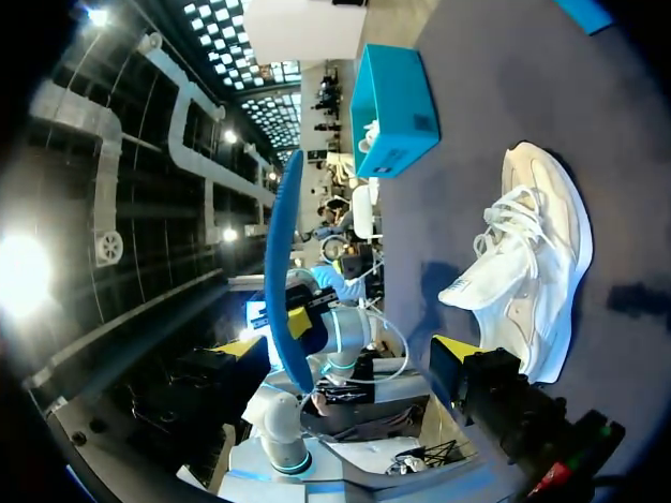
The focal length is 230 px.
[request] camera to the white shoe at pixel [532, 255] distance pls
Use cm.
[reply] approx. 13.4 cm
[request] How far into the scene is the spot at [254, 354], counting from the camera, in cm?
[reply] approx. 9.3 cm
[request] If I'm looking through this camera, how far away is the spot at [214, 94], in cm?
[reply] approx. 492.5 cm
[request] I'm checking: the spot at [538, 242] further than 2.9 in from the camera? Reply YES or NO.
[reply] YES
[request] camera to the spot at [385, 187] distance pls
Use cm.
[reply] approx. 89.9 cm
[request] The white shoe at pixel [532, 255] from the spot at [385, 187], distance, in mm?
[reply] approx. 813 mm
